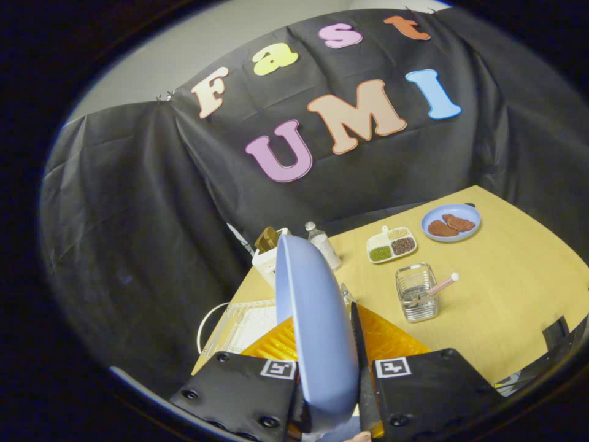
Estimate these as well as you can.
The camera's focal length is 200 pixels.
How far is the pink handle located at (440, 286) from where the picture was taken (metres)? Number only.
0.236
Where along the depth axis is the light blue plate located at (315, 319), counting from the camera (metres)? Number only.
0.080
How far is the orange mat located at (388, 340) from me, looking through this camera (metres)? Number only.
0.079
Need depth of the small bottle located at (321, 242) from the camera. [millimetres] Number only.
599
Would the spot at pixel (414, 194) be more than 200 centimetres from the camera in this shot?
no
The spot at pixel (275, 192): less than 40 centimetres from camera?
no
